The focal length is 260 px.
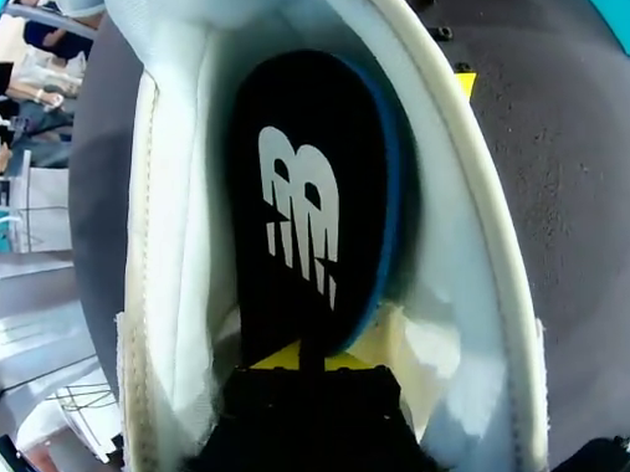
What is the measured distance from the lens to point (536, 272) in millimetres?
98

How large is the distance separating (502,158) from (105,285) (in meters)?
0.333

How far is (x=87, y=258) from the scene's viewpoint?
211 mm

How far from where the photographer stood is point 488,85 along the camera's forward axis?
3.91 inches

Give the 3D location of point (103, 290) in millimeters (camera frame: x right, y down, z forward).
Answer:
(-218, 54, 201)

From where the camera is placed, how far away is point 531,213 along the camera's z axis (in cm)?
9.8

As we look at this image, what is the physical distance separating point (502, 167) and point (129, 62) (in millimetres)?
342

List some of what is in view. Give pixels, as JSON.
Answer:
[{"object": "black insole", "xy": [302, 200]}]

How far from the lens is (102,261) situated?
198 mm

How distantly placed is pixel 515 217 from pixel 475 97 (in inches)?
2.55

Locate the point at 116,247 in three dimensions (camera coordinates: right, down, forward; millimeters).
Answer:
(-180, 9, 187)

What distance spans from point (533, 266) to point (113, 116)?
35.8 centimetres

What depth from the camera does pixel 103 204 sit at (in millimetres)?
193

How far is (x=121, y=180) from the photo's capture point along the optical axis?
0.181 m

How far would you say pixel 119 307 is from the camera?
19.2cm
